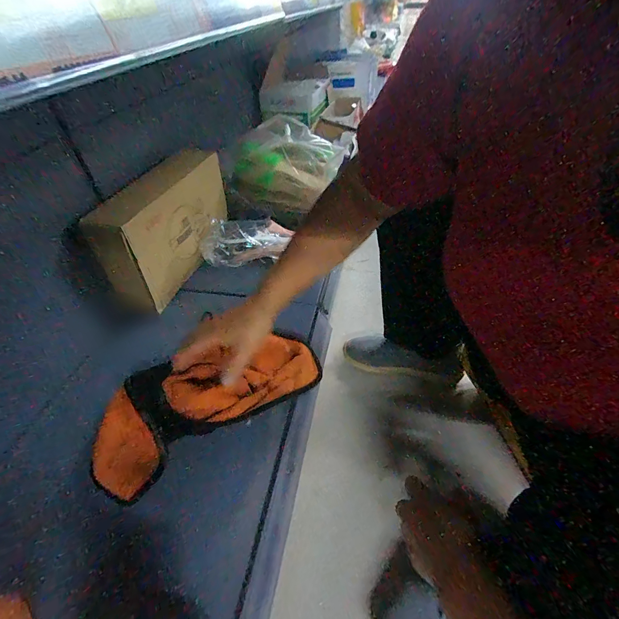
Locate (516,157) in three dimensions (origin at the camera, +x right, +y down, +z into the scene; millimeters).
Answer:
(306, -224, 469)

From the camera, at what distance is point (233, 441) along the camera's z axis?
0.387 metres

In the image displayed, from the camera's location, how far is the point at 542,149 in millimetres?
454

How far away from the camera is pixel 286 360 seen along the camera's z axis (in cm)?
47.7

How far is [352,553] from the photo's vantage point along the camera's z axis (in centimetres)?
46.6

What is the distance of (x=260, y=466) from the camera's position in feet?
1.261

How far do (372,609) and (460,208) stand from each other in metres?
0.595

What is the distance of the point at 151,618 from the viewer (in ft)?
0.898

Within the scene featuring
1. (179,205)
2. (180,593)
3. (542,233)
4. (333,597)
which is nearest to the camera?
(180,593)

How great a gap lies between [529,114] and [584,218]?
170 mm

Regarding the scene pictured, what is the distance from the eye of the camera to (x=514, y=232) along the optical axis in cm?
51.1

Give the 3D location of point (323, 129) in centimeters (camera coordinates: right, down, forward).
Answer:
(4.2, -55.7, 98.2)

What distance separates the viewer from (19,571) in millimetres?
277

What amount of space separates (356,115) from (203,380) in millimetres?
1016

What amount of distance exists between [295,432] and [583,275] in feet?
1.576

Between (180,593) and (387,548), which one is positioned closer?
(180,593)

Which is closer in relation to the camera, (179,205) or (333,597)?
(333,597)

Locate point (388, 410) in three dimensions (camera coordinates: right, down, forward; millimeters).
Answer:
(154, 196, 619)

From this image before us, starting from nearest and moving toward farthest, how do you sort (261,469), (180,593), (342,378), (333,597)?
(180,593)
(261,469)
(333,597)
(342,378)

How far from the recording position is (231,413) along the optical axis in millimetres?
400

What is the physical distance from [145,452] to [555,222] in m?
0.652

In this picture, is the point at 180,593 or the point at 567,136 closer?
the point at 180,593

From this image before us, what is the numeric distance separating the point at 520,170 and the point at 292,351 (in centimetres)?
43.8
